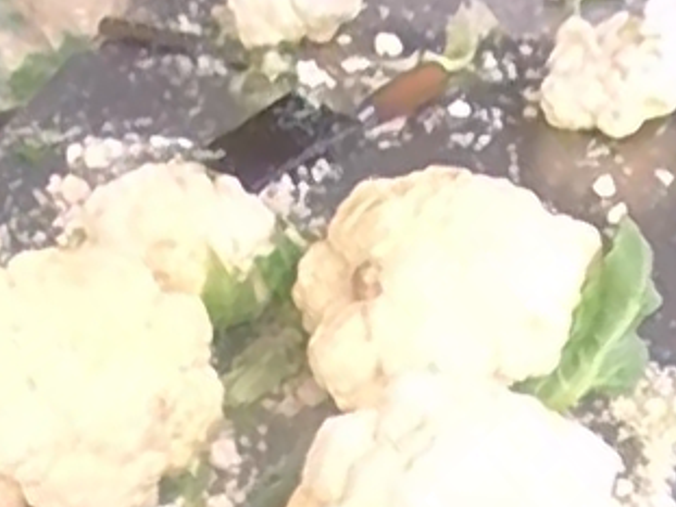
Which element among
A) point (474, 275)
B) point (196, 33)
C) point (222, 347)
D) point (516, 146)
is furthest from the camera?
point (196, 33)

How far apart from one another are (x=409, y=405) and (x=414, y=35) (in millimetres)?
641

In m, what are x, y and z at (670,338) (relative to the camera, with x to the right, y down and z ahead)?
(0.215, 0.055, 0.803)

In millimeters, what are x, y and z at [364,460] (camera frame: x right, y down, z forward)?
(13, 100, 590)

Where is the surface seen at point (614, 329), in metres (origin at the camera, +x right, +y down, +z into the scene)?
(0.157, 0.043, 0.704)

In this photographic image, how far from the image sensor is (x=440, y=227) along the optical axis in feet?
2.275

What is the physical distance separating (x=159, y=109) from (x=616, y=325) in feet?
1.680

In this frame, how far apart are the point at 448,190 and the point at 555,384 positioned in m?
0.127

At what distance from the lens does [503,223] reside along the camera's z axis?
2.296 feet

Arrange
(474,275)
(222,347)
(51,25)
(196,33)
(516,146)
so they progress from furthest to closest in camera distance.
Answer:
(51,25), (196,33), (516,146), (222,347), (474,275)

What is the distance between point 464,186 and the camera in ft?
2.342

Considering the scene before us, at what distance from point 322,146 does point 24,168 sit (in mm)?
246

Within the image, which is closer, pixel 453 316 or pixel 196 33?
pixel 453 316

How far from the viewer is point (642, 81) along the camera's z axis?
3.254ft

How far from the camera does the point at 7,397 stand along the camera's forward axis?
654 millimetres

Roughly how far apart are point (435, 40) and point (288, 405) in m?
0.512

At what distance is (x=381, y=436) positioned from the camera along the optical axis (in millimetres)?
597

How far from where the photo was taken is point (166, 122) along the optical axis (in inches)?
41.79

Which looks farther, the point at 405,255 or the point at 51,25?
the point at 51,25

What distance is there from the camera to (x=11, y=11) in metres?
1.367

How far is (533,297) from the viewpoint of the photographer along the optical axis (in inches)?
27.12

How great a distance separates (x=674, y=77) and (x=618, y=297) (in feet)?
1.142

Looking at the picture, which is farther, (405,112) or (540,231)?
(405,112)
